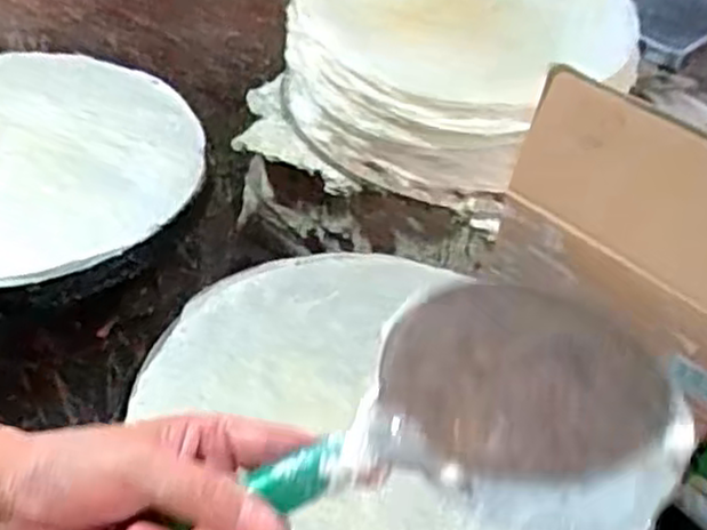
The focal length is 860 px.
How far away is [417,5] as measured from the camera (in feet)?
3.603

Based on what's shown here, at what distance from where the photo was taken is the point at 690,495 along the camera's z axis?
0.832 m

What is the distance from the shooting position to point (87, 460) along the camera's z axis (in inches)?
12.33

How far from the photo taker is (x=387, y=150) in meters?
0.926

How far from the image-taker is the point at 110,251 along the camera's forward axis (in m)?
0.707

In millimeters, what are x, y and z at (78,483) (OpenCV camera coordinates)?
(-102, 81, 310)

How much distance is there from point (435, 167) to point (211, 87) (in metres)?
0.614

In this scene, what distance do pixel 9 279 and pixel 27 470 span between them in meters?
0.391

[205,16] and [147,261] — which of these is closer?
[147,261]

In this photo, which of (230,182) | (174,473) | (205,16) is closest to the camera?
(174,473)

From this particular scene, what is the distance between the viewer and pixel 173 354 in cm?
65.3

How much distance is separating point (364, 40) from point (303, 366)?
0.494m

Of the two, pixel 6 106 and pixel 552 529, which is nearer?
pixel 552 529

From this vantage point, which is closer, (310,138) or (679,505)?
(679,505)

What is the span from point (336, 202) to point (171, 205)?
0.252 m

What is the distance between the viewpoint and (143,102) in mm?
895

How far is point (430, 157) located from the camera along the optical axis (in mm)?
907

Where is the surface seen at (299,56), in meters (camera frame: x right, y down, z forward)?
(-0.061, -0.232, 0.963)

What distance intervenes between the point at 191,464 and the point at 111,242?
1.431 feet

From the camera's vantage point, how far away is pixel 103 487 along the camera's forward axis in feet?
1.011

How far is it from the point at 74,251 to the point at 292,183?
33.9 centimetres

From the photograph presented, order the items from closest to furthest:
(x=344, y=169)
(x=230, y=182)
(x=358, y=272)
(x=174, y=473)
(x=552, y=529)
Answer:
(x=174, y=473), (x=552, y=529), (x=358, y=272), (x=344, y=169), (x=230, y=182)

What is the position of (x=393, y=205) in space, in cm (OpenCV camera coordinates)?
(4.2, -6.4, 93.5)
